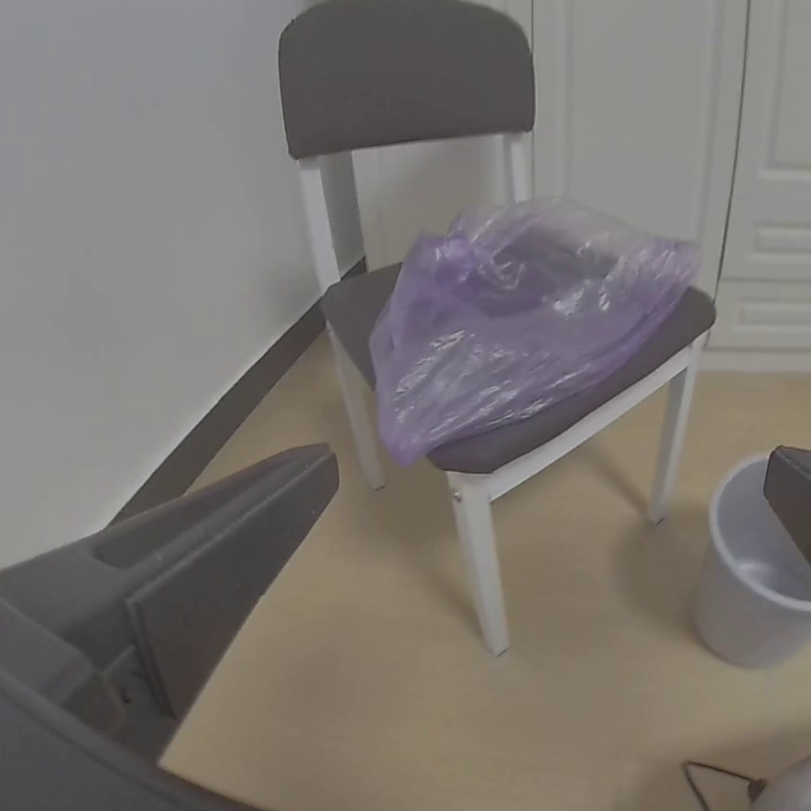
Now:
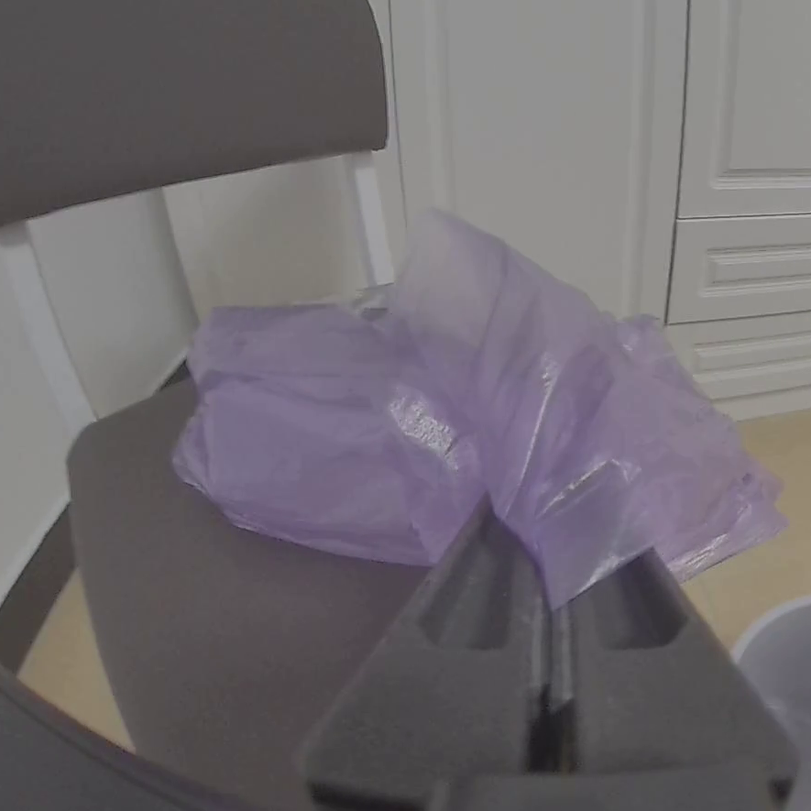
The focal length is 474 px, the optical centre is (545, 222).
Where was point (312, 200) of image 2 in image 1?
[466, 165]
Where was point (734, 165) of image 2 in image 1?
[777, 160]
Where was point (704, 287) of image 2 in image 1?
[750, 252]
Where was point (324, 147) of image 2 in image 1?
[497, 128]
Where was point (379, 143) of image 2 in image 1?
[529, 127]
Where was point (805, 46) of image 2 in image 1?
out of view
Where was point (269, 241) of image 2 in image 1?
[431, 193]
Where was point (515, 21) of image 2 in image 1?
[620, 48]
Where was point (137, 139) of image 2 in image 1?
[395, 116]
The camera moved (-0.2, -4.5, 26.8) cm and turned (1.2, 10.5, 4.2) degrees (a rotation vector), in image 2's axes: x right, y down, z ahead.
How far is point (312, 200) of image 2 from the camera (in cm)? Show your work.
Match in image 1: (466, 165)
Lens distortion: too large to triangulate
Depth by eye ≈ 64.6 cm
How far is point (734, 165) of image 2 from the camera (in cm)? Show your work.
Match in image 1: (777, 160)
Lens distortion: too large to triangulate
Depth by eye ≈ 68.5 cm
